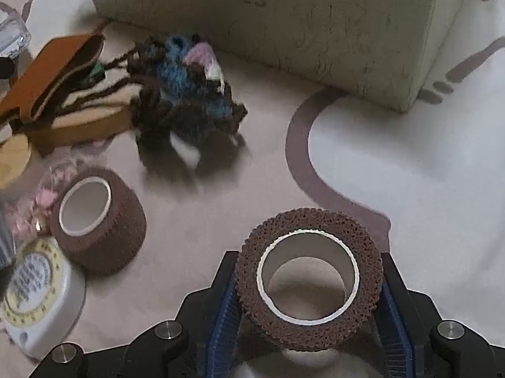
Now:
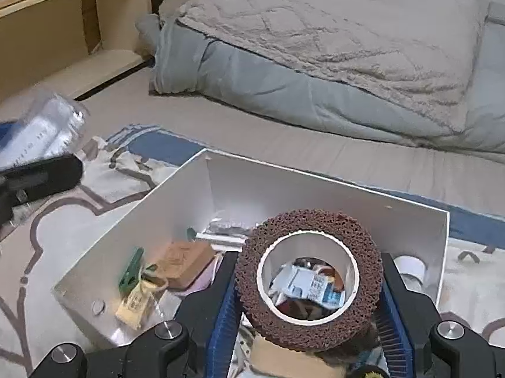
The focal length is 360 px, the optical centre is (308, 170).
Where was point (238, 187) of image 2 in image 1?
out of view
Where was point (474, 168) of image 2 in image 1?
out of view
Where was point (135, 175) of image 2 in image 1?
out of view
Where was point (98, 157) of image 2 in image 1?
out of view
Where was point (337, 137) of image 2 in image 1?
out of view
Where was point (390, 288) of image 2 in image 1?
on the gripper
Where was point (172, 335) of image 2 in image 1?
on the gripper
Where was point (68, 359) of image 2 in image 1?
on the gripper
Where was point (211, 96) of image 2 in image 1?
out of view
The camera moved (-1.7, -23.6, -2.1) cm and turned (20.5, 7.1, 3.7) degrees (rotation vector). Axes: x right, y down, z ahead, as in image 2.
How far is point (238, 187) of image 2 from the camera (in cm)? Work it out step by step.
Same point in image 1: out of view, so can't triangulate
Depth: about 45.6 cm
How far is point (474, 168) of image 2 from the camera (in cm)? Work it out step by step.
Same point in image 1: out of view, so can't triangulate
Depth: about 66.5 cm
